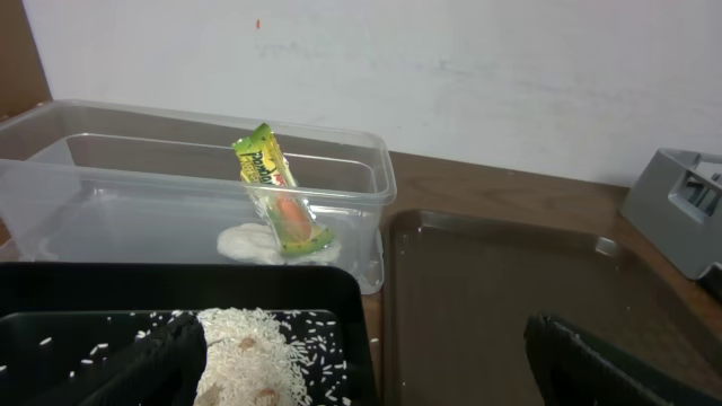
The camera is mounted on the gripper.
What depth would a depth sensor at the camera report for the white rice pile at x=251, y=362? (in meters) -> The range from the camera to the white rice pile at x=251, y=362 is 0.25 meters.
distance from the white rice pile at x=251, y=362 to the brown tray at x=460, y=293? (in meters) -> The white rice pile at x=251, y=362 and the brown tray at x=460, y=293 are 0.20 meters apart.
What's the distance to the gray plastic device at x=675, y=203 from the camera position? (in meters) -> From the lens, the gray plastic device at x=675, y=203 is about 0.45 meters away.
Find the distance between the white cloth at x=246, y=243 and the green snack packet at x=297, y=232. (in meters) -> The green snack packet at x=297, y=232 lies at a distance from the white cloth at x=246, y=243 of about 0.04 meters.
